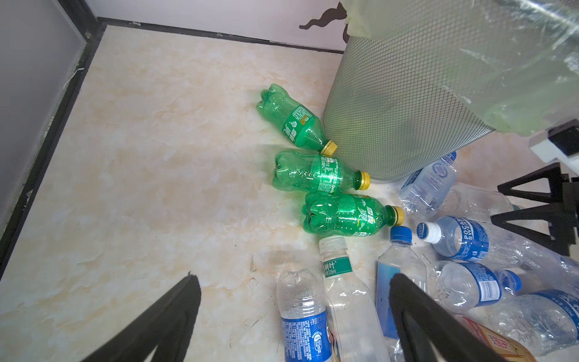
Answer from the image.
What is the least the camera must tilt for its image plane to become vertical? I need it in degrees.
65
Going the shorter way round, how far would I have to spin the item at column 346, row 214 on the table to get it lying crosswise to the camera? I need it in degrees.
0
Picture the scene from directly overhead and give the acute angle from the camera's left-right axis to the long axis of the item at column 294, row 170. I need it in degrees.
4
